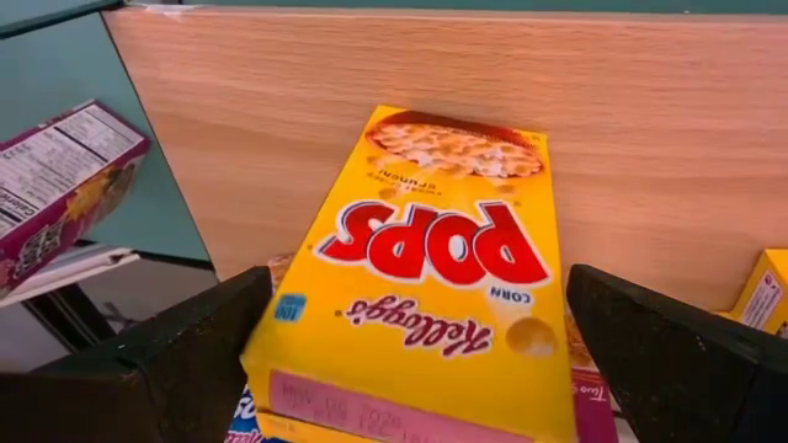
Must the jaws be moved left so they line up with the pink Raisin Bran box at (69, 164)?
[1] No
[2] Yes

[2]

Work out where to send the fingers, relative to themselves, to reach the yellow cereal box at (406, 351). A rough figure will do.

8 millimeters to the left, then 0 millimeters down, then 25 millimeters back.

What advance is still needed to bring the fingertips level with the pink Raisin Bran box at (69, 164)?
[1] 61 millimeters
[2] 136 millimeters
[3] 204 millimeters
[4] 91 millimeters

[2]

